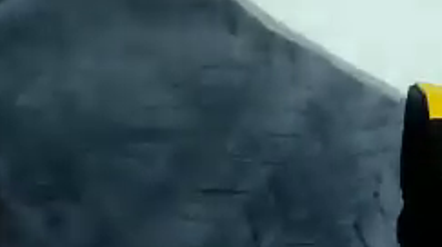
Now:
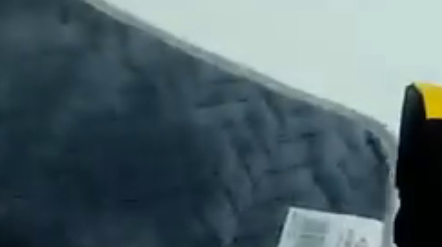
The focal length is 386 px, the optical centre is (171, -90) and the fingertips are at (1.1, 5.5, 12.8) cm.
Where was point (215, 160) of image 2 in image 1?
[375, 182]
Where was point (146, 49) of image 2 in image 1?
[313, 70]
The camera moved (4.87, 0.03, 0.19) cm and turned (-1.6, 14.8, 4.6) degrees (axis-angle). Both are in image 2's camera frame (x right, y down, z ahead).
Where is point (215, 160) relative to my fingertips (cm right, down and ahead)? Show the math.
In image 1: (375, 182)
Lens distortion: too large to triangulate
Depth ≈ 15.2 cm
Right of the camera ≈ 2.0 cm
Down from the camera ≈ 11.7 cm
From the fingertips = (right, down, depth) - fingertips = (2.0, 11.7, 15.2) - (1.1, 5.5, 12.8) = (0.9, 6.2, 2.4) cm
Is that point where the fingertips would close? no
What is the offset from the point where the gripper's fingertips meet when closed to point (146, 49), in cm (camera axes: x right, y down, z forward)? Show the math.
In image 1: (313, 70)
Lens distortion: too large to triangulate
Depth ≈ 20.9 cm
Right of the camera ≈ -1.4 cm
Down from the camera ≈ 7.9 cm
From the fingertips = (right, down, depth) - fingertips = (-1.4, 7.9, 20.9) - (1.1, 5.5, 12.8) = (-2.5, 2.4, 8.1) cm
Is that point where the fingertips would close? no
